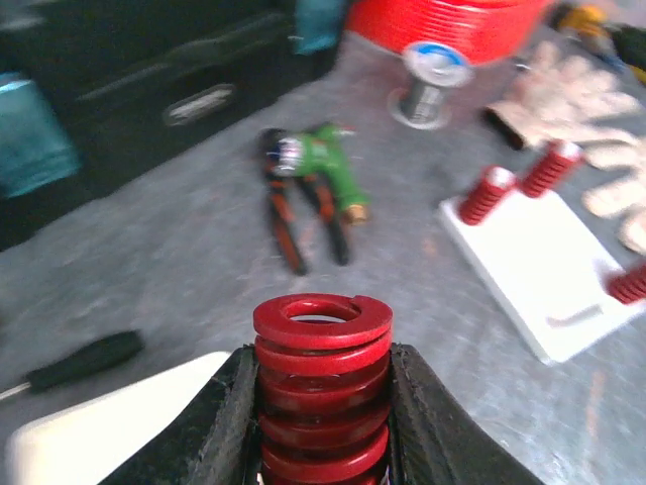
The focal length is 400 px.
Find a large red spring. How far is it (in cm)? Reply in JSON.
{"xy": [563, 156], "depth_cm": 34.8}
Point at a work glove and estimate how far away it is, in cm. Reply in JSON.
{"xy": [557, 98], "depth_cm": 48.9}
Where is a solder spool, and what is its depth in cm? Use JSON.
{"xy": [438, 70], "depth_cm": 39.7}
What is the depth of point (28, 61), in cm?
21.2
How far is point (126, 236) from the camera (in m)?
0.332
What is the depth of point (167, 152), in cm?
35.2
